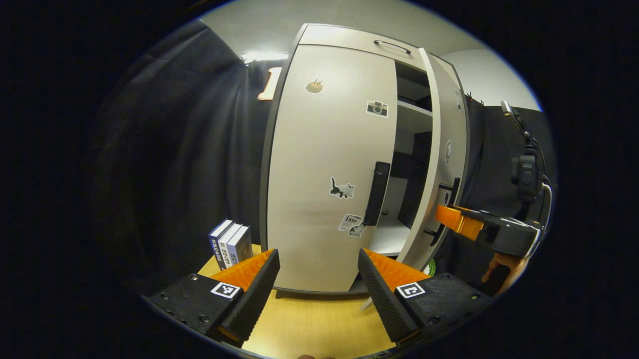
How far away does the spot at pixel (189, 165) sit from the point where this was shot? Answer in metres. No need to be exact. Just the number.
0.55

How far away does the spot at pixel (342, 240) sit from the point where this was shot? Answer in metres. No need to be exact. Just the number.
0.35

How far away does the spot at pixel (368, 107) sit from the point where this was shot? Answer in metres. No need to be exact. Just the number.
0.28

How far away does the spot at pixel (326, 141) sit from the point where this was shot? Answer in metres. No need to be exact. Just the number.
0.30

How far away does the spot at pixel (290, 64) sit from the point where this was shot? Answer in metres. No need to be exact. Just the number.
0.26

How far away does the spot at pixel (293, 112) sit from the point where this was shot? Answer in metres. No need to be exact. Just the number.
0.28

